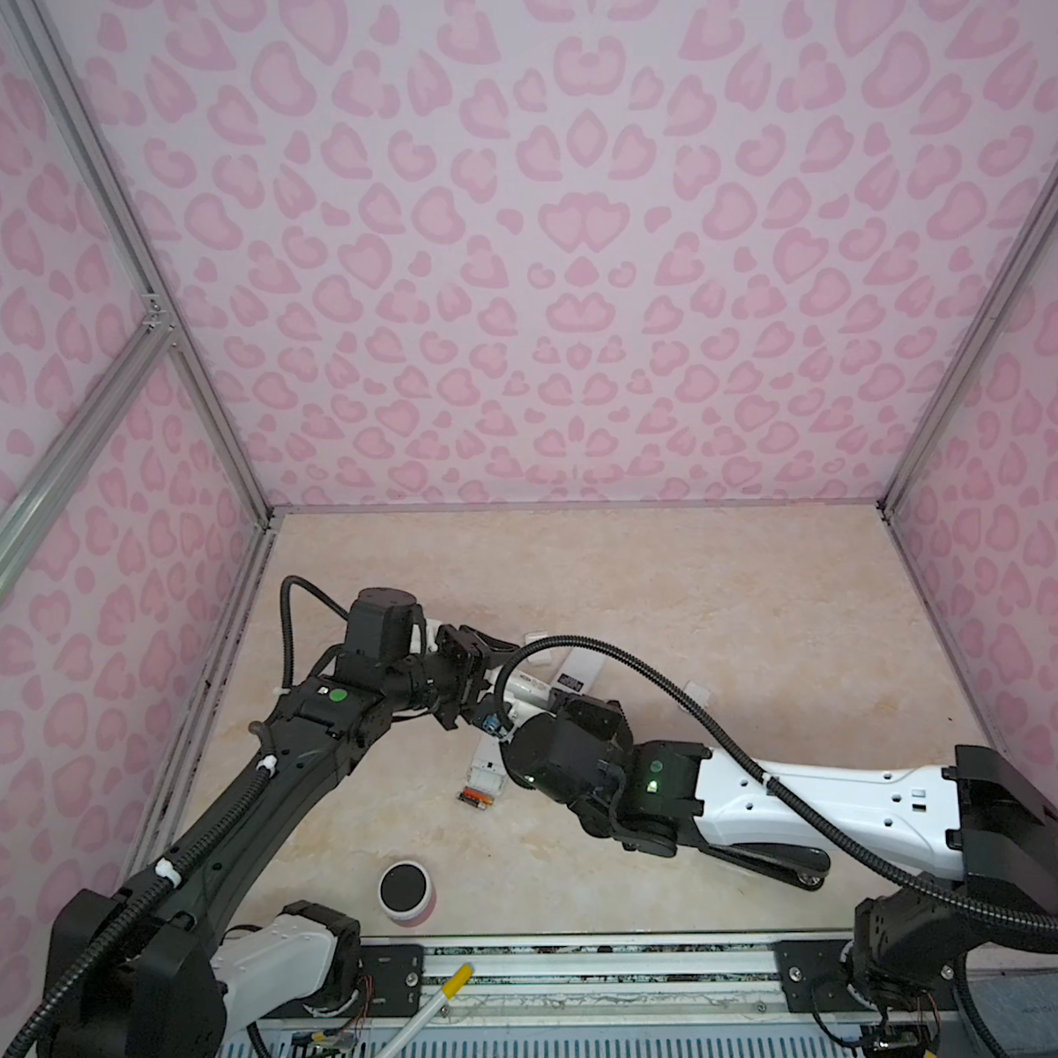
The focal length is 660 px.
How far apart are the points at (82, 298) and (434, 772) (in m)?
0.74
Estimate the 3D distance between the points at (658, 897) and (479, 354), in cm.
80.6
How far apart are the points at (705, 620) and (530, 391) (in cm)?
47.0
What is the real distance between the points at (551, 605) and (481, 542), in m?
0.19
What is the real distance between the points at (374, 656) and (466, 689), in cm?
12.6
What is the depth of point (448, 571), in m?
1.14
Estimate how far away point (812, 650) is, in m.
1.04
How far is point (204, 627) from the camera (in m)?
1.08
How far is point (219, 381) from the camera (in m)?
1.04
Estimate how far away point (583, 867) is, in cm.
83.3
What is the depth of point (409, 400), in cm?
108.9
